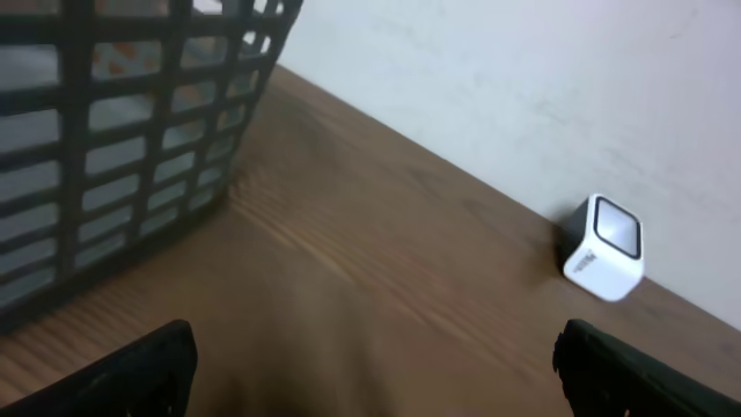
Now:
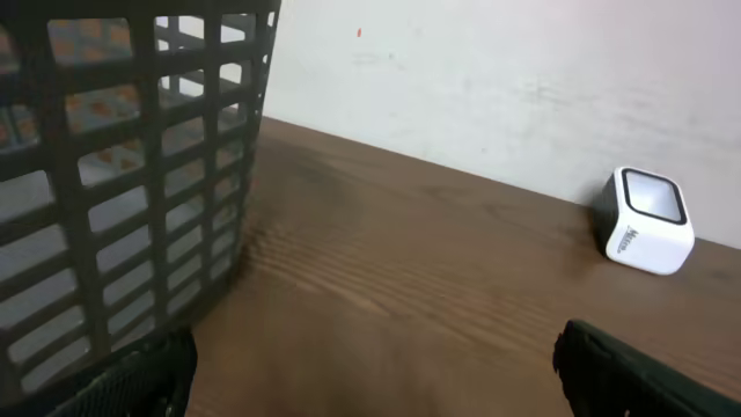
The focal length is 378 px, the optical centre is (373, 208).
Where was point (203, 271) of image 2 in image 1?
[183, 199]
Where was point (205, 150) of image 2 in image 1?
[221, 73]
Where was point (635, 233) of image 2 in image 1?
[593, 257]
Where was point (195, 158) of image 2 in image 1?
[207, 80]
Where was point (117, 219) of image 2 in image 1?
[116, 123]
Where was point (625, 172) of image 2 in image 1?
[599, 199]
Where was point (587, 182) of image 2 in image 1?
[561, 201]
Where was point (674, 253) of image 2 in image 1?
[621, 283]
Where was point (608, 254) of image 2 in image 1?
[564, 271]
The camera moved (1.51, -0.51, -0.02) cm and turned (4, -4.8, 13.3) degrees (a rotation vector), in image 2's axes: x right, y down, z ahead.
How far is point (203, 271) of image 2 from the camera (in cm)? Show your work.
Match in image 1: (183, 199)
Lens distortion: small
With the camera's turn undone = (183, 199) rotated by (-4, 4.8, -13.3) degrees = (226, 264)
Disparity in x = 226 - 203 = 23 px
Pixels from centre = 226 - 373 = -147 px
Depth = (focal length × move right - pixels from centre × move ahead) / disparity = (378 × 1.51 - (-147) × (-0.02)) / 23 = (570.78 - 2.94) / 23 = 567.84 / 23 = 24.7 cm
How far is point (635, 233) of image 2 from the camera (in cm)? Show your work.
Match in image 1: (593, 257)
Lens distortion: small
With the camera's turn undone = (593, 257) rotated by (-4, 4.8, -13.3) degrees = (648, 228)
Disparity in x = 648 - 635 = 13 px
Pixels from centre = 648 - 373 = 275 px
Depth = (focal length × move right - pixels from centre × move ahead) / disparity = (378 × 1.51 - 275 × (-0.02)) / 13 = (570.78 - (-5.5)) / 13 = 576.28 / 13 = 44.3 cm
